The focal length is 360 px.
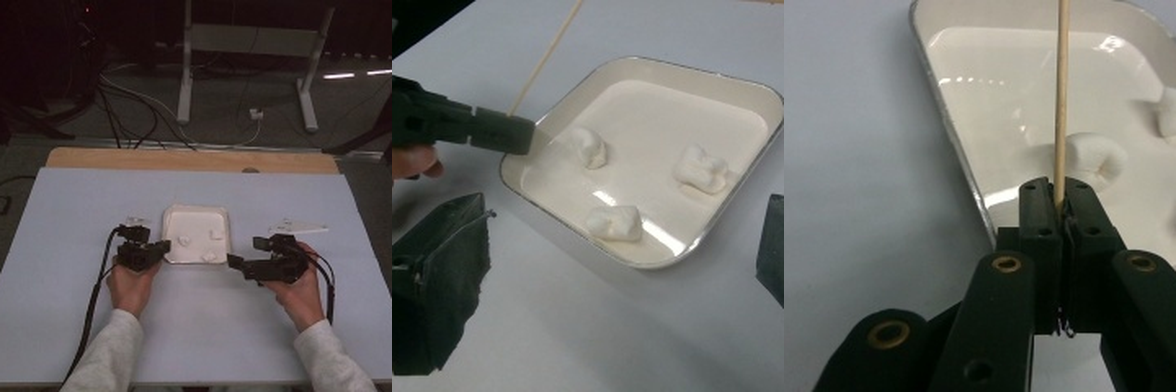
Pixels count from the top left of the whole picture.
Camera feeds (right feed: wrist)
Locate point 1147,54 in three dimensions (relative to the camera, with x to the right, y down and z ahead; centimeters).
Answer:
(10.0, -8.5, 20.1)

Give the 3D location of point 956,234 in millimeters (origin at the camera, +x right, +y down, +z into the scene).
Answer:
(-8, 13, 123)

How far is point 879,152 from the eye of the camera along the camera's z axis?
0.13m

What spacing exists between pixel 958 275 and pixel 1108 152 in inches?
2.77

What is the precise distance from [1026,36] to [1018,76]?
29mm

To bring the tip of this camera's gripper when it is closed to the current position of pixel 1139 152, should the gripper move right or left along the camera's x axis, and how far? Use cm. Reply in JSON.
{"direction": "right", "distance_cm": 5.5}

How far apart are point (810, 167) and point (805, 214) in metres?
0.02

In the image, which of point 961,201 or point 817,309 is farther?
point 961,201

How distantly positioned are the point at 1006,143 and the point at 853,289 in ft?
0.26

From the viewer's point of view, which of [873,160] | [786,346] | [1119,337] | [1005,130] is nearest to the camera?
[1119,337]

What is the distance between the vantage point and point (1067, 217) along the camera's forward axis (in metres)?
0.09

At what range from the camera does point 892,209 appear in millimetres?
122

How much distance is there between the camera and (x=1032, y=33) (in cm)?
18.3

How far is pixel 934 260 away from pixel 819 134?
0.06 meters

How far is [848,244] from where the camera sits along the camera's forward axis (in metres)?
0.11

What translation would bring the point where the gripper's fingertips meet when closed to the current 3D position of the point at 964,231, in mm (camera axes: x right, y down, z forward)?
(-27, 5, 13)

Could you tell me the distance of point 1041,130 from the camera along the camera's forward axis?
15.5 cm

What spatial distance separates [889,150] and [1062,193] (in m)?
0.07

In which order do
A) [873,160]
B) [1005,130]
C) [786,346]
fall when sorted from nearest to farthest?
[786,346]
[873,160]
[1005,130]

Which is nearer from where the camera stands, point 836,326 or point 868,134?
point 836,326

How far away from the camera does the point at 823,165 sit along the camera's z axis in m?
0.12

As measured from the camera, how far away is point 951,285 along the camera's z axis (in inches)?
4.52

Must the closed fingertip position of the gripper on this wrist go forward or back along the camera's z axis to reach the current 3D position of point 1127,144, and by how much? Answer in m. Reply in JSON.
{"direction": "forward", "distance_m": 0.054}

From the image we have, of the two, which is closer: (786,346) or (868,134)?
(786,346)

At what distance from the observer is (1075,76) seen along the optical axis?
17.8 cm

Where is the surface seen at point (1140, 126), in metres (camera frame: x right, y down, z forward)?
(0.083, -0.036, 0.174)

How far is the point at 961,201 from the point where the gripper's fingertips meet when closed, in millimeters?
34
